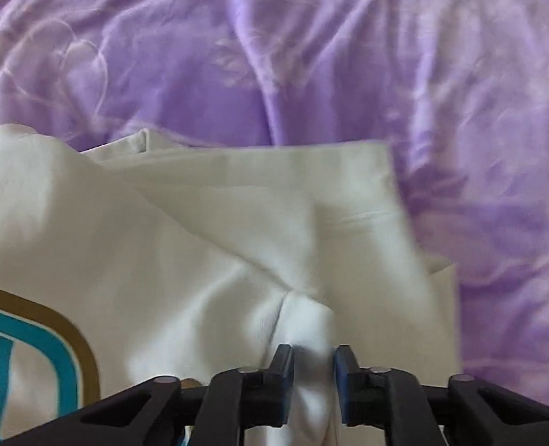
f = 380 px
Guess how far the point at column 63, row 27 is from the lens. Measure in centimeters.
23.2

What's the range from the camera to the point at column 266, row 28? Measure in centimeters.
26.5

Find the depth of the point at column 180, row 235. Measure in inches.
6.5

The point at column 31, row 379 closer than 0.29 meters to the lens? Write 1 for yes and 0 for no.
1

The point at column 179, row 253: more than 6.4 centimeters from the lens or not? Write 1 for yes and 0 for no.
1

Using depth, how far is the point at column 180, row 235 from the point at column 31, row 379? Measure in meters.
0.091

